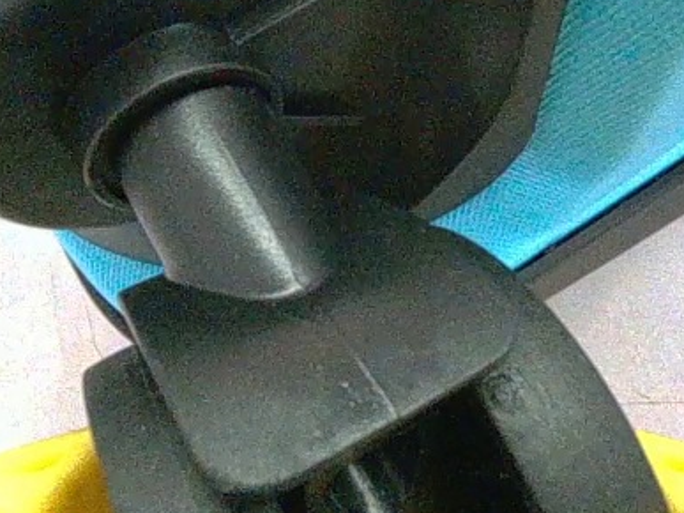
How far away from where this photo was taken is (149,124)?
0.07 meters

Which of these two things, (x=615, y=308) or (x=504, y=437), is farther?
(x=615, y=308)

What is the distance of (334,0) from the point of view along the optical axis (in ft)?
0.26

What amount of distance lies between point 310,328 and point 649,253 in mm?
229

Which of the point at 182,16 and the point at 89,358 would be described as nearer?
the point at 182,16

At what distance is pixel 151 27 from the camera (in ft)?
0.25

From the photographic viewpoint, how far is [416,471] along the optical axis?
7.6cm

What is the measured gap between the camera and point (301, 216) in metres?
0.07

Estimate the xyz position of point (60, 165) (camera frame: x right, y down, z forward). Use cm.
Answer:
(-3.5, -1.1, 8.6)

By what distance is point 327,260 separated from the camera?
0.07 m

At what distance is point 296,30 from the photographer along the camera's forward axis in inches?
3.18

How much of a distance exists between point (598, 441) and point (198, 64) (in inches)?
2.19

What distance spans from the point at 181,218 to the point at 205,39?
2.0 centimetres

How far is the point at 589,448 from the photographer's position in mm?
66

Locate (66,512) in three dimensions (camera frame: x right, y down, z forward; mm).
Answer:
(-30, 27, 76)

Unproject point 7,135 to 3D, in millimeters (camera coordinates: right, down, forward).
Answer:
(-39, -14, 80)

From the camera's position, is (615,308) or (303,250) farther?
(615,308)

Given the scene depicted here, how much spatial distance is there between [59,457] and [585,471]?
58 millimetres

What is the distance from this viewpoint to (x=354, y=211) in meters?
0.08

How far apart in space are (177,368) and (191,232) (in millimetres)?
15

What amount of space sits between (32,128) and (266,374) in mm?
41
